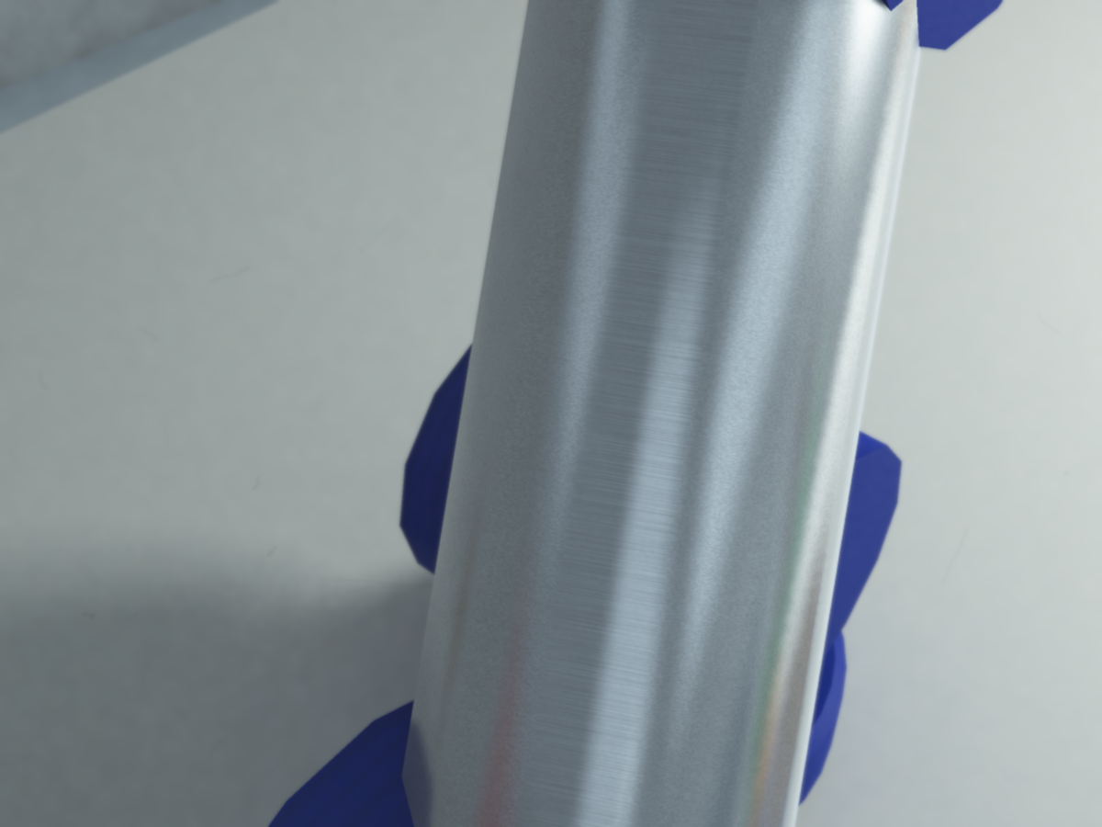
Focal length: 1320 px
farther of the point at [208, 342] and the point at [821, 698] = point at [208, 342]
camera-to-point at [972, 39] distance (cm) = 75.5
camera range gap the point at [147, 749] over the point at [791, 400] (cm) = 21.3
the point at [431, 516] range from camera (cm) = 36.6
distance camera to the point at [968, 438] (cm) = 52.6
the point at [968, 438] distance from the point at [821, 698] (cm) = 17.0
